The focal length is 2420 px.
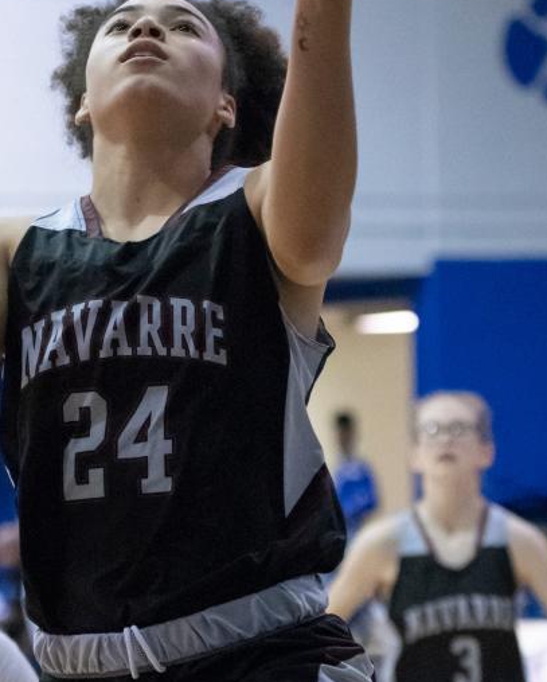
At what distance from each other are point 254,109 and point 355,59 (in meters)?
14.5

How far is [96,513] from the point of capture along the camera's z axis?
3104mm

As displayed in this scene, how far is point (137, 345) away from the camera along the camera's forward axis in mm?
3108

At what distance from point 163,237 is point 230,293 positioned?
149 mm

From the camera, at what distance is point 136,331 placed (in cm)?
311

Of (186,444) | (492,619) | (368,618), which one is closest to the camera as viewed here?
(186,444)

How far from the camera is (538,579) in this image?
6483mm

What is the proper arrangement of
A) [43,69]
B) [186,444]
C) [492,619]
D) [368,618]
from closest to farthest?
[186,444]
[492,619]
[368,618]
[43,69]

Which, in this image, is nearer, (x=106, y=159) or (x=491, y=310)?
(x=106, y=159)

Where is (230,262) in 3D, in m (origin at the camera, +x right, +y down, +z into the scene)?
(-0.06, -0.10, 3.13)

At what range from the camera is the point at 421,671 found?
254 inches

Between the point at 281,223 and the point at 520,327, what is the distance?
15715 millimetres

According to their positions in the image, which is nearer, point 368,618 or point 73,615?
point 73,615

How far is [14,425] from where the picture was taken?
3.28 metres

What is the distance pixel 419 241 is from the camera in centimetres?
1836

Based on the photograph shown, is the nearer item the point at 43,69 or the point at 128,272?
the point at 128,272

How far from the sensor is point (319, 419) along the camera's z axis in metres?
22.3

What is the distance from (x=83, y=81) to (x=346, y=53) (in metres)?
0.83

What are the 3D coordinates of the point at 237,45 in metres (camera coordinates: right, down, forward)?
(-0.05, -0.43, 3.55)

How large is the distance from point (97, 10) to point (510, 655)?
3.21 metres

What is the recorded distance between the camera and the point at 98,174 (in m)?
3.41

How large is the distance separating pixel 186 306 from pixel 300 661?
0.47 meters

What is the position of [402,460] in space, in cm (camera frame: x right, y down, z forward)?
(114, 106, 2147)
